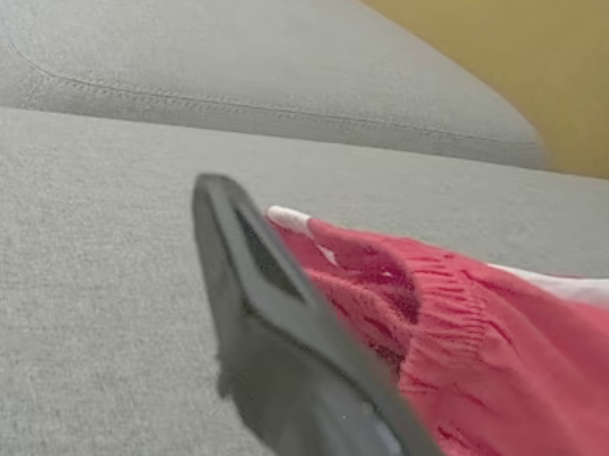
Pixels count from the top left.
Taking depth into account, what's the distance between point [54, 258] and point [293, 189]? A rough figure will do.
roughly 162 millimeters
Would you say point [365, 172] is behind point [504, 173], depth-wise, from the camera's view?
no
Point [293, 189] vs point [452, 335]: is the first one farther from the camera?
yes
Guess how far point [54, 258] is from the lens. A rough figure will do.
roughly 286 millimeters
